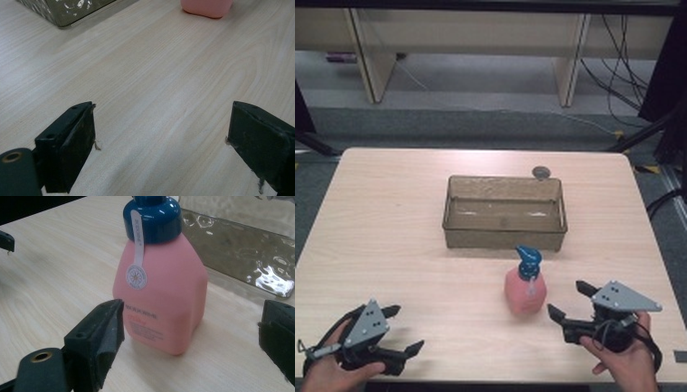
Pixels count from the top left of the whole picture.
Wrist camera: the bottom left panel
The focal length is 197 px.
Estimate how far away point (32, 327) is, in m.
0.229
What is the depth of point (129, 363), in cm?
19.0
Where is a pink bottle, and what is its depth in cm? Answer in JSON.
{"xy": [160, 285], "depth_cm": 13.4}
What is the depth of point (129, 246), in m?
0.135
